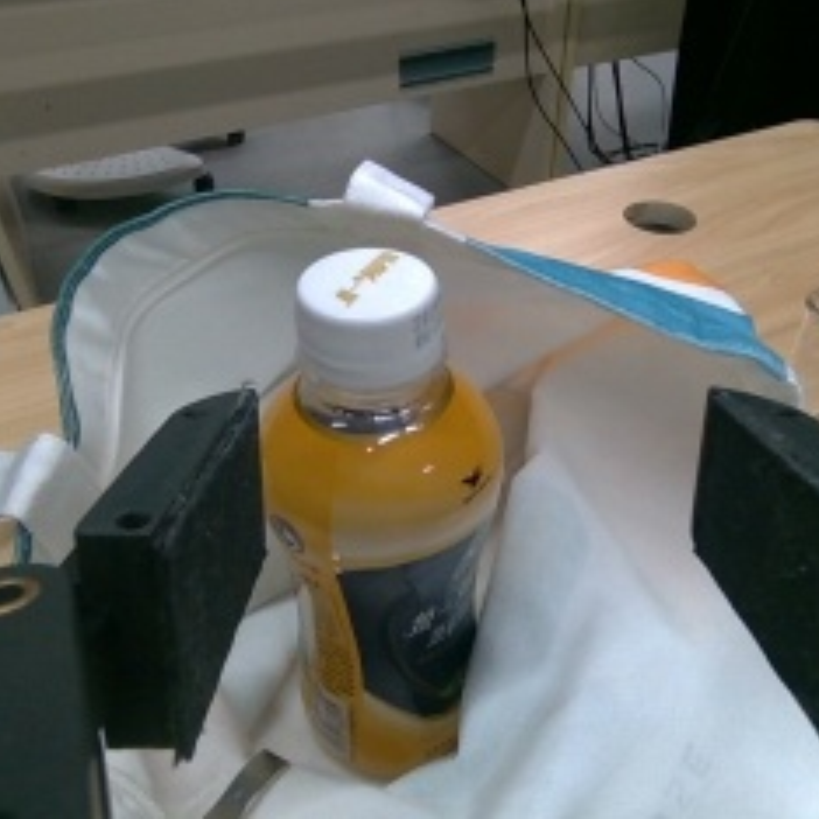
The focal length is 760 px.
how far is the bottle from the camera along each axis (x right, y down, z forward)? give three numbers in cm.
(-0.5, 0.5, 16.0)

